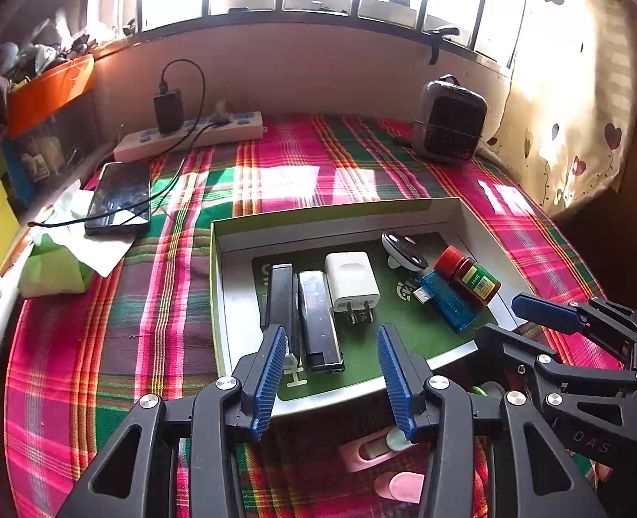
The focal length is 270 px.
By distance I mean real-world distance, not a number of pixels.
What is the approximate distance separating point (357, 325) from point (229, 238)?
0.402 ft

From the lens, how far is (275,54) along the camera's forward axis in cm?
38.6

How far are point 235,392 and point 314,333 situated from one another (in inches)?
3.85

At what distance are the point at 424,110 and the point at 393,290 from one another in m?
0.302

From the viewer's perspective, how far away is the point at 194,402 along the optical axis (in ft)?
0.223

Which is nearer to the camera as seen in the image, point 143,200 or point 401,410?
point 401,410

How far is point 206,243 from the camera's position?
0.225 m

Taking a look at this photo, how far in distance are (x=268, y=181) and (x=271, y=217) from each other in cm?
10.9

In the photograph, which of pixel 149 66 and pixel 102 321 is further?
pixel 149 66

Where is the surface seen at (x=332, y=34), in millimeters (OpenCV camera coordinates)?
(21, -420, 369)

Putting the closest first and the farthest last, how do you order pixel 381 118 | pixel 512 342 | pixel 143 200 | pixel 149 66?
pixel 512 342, pixel 143 200, pixel 149 66, pixel 381 118

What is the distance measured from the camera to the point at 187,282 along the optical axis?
0.200 m

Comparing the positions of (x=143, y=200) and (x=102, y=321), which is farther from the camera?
(x=143, y=200)

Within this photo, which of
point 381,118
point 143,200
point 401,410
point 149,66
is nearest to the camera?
point 401,410

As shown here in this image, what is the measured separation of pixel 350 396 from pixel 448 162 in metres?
0.395

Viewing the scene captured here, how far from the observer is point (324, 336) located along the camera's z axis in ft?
0.548

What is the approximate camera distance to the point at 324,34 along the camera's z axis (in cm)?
36.9

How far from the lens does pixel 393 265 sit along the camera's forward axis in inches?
8.67

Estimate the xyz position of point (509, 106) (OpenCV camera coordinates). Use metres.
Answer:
(0.440, -0.362, 0.430)

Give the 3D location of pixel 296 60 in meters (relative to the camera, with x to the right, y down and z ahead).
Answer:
(-0.046, -0.373, 0.402)

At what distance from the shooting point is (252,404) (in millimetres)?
71

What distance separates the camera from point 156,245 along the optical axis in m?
0.221
